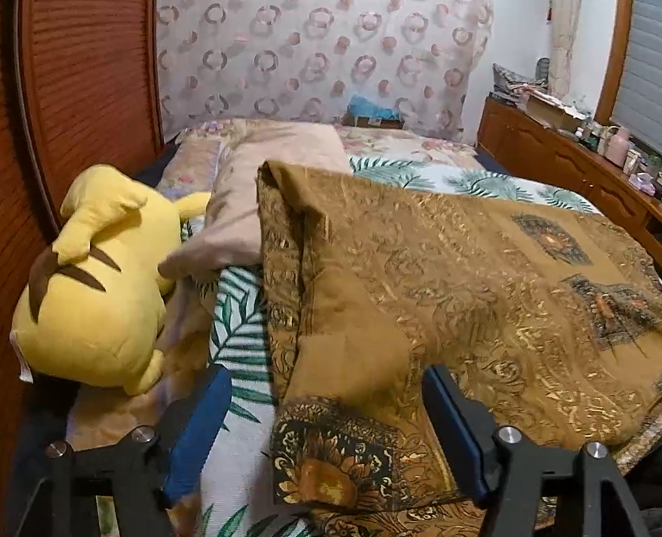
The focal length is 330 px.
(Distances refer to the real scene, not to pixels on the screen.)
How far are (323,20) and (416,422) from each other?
2.004 meters

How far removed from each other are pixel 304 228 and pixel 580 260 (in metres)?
0.313

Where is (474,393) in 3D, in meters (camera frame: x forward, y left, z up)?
(0.159, -0.080, -0.068)

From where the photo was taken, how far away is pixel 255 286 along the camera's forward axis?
221mm

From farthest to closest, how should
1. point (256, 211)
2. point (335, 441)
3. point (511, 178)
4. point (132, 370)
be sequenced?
1. point (511, 178)
2. point (132, 370)
3. point (256, 211)
4. point (335, 441)

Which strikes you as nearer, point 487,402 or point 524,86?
point 487,402

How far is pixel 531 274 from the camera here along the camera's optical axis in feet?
0.818

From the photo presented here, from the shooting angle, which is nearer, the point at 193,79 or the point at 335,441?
the point at 335,441

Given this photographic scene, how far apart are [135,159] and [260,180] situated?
2.624 feet

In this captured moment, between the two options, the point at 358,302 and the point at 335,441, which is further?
the point at 358,302

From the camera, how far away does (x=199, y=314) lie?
1.567 feet

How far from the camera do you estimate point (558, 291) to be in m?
0.225

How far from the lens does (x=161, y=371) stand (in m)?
0.391

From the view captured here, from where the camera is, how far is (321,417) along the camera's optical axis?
12.9 centimetres

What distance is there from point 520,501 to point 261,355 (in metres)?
0.156

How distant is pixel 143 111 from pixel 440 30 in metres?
1.739

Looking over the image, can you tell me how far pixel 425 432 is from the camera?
14.5cm

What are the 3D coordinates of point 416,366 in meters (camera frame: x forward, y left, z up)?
(0.157, -0.044, -0.049)

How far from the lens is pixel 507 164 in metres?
1.744

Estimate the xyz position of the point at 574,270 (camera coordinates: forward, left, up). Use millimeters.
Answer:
(266, -249, 3)

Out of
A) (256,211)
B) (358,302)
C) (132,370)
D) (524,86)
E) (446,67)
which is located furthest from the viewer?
(446,67)

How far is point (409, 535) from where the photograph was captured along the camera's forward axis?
0.326 ft

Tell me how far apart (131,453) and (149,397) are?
0.376 metres
